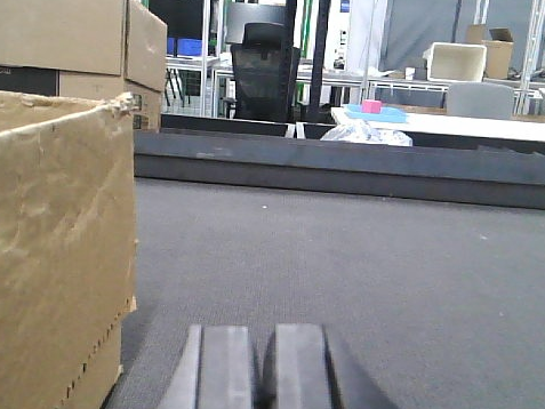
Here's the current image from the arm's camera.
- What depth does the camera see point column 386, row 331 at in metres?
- approx. 0.510 m
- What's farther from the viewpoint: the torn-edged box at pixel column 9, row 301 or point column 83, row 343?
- point column 83, row 343
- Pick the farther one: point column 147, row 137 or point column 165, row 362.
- point column 147, row 137
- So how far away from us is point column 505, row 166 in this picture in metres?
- approx. 1.001 m
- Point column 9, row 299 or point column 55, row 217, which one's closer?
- point column 9, row 299
